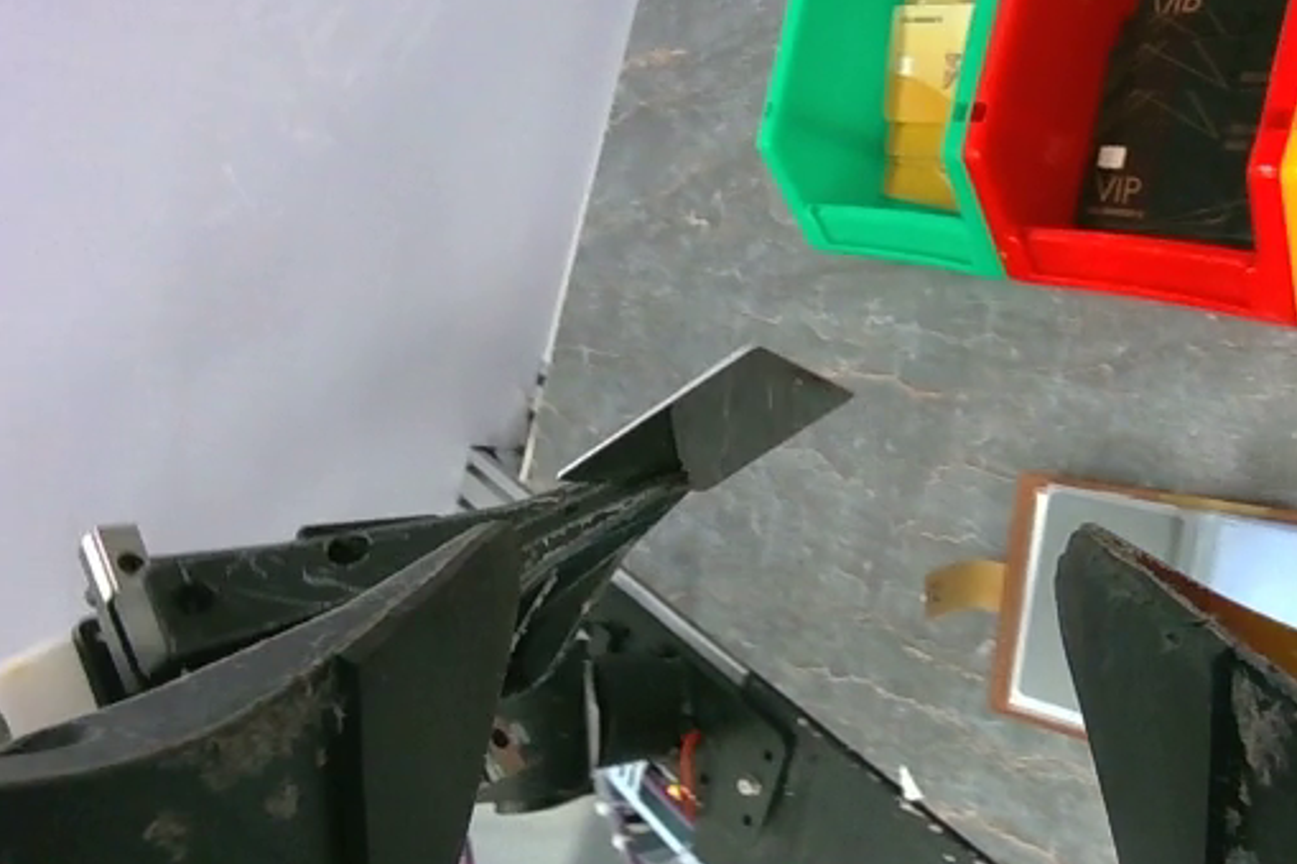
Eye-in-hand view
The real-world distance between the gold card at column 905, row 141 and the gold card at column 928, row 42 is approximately five centimetres.
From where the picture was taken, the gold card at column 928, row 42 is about forty-seven centimetres away.
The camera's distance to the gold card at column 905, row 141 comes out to forty-nine centimetres.
